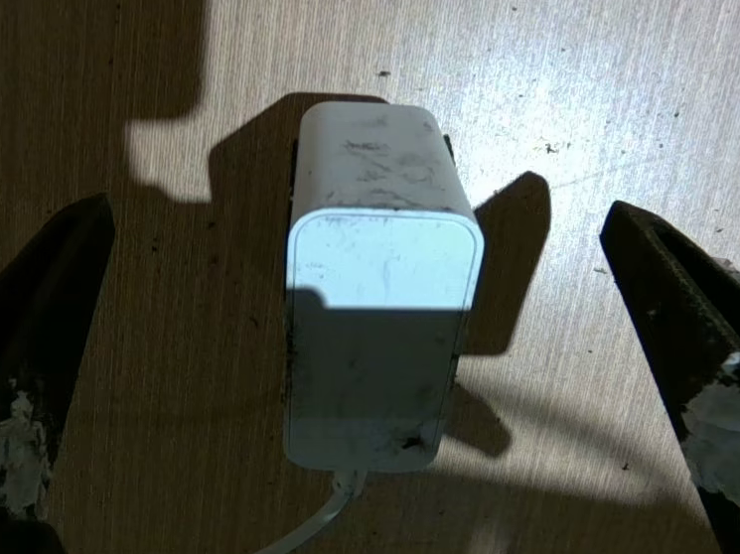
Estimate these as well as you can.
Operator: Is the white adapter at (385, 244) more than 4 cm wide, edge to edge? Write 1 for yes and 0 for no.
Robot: 0
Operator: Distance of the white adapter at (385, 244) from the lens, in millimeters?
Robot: about 91 mm
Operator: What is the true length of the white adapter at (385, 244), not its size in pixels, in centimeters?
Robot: about 6.5 cm
